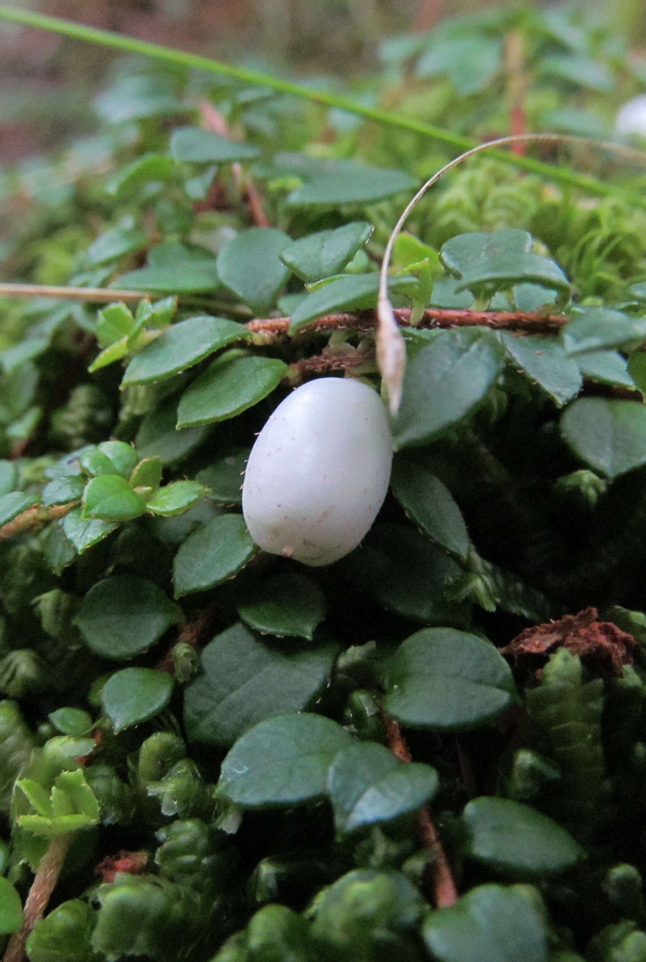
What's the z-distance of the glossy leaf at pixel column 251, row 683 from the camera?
1.9 in.
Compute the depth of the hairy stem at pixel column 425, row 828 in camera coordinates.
1.7 in.
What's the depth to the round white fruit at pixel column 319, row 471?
1.8 in.
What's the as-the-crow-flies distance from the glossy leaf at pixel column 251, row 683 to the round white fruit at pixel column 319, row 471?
0.4 in.
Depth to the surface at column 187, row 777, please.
1.9 in.
